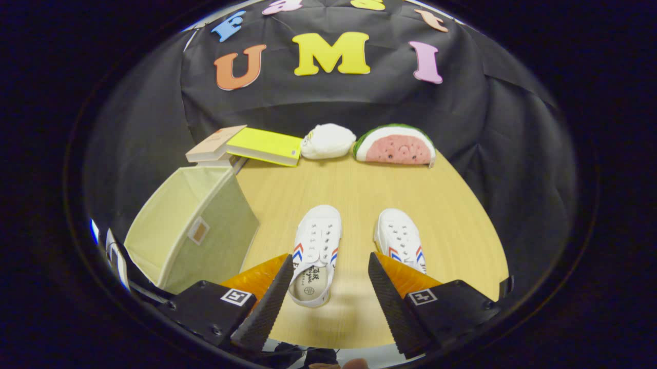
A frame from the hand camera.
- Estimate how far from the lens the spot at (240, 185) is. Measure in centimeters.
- 46.4 cm
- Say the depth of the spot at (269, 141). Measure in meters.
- 0.544 m
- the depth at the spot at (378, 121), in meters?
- 0.727 m
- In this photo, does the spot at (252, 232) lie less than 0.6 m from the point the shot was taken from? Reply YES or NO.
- YES
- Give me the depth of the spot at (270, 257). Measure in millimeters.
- 269 mm
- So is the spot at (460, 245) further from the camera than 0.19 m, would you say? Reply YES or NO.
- YES
